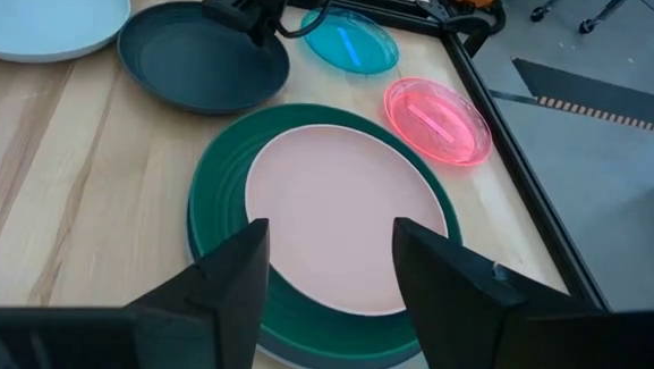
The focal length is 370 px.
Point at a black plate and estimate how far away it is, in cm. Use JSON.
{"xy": [195, 60], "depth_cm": 43.7}
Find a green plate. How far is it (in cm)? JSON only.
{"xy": [341, 337], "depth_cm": 26.5}
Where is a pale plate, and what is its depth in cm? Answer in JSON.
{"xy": [32, 13], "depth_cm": 41.6}
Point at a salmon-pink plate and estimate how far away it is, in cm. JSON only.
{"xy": [331, 185], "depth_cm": 36.7}
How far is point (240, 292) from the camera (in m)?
0.07
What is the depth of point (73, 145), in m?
0.33
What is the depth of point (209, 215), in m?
0.30
